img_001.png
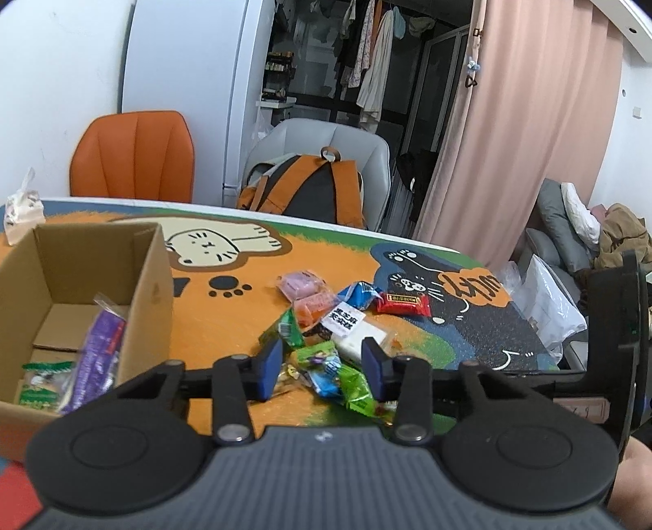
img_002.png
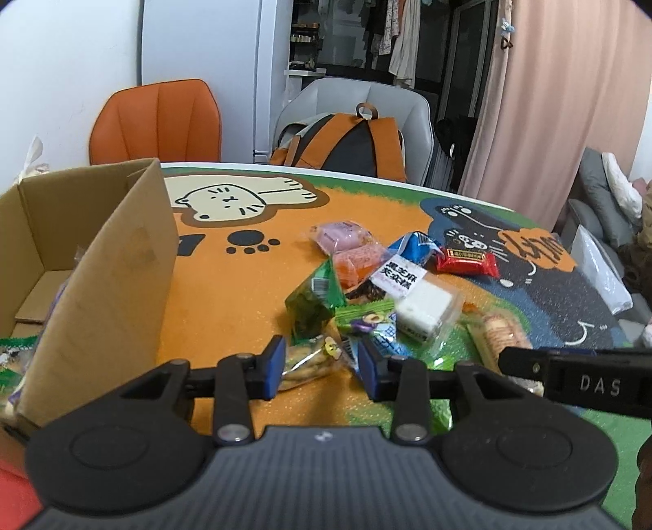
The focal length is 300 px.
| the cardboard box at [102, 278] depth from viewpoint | 0.10 m |
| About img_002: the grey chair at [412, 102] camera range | 0.74 m |
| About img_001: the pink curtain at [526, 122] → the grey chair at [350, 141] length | 1.30 m |
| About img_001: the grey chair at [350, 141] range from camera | 0.91 m |
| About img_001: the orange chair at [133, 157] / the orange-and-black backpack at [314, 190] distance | 0.69 m |
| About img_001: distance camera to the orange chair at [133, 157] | 0.88 m |
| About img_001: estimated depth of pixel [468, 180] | 1.54 m |
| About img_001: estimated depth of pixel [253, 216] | 0.55 m |
